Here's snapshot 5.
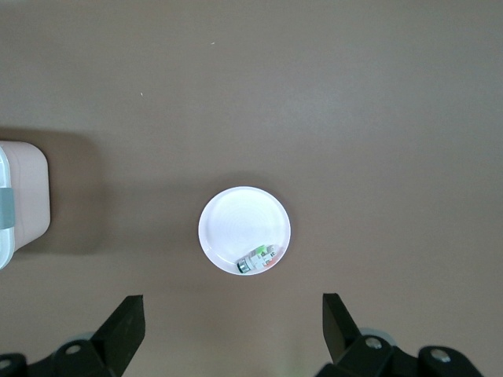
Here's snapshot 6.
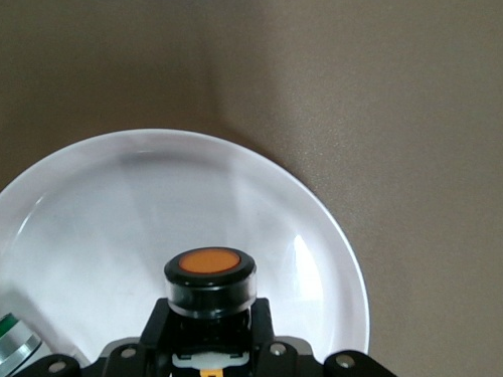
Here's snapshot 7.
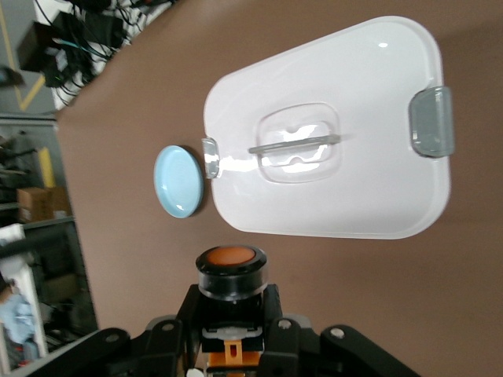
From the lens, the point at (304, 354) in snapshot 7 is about 10.5 cm away.
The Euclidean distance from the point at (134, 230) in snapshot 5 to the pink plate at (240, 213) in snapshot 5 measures 22.2 cm.
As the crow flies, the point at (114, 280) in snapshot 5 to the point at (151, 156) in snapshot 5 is 28.0 cm.
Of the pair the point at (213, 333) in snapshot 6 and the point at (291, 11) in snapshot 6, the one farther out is the point at (291, 11) in snapshot 6.
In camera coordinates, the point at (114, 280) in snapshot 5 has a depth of 64.7 cm.
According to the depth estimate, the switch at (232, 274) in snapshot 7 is 13.0 cm from the camera.
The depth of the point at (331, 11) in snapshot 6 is 16.7 cm.
